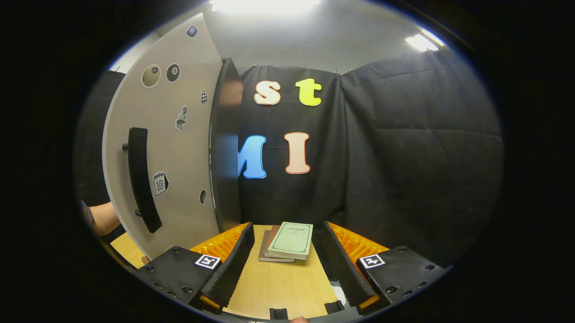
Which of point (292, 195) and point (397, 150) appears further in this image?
point (292, 195)

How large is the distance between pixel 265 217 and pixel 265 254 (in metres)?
0.456

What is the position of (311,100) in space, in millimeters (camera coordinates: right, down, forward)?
(171, -528, 939)

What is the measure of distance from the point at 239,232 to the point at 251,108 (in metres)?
0.942

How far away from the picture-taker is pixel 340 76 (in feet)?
2.978

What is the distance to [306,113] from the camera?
0.936 m

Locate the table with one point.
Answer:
(278, 282)

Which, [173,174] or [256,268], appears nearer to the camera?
[173,174]

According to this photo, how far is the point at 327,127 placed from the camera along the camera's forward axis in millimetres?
941

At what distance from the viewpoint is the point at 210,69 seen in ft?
0.875

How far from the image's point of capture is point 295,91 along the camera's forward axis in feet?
3.041

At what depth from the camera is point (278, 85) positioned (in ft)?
2.954

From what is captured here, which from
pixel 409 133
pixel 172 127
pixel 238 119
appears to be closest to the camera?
pixel 172 127

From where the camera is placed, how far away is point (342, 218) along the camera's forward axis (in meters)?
0.854

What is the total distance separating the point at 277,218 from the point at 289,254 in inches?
19.76

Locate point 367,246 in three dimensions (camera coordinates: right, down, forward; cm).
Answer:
(6.2, 7.2, 8.3)

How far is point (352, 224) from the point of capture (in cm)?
70.7

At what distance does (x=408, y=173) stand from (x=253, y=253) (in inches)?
31.51
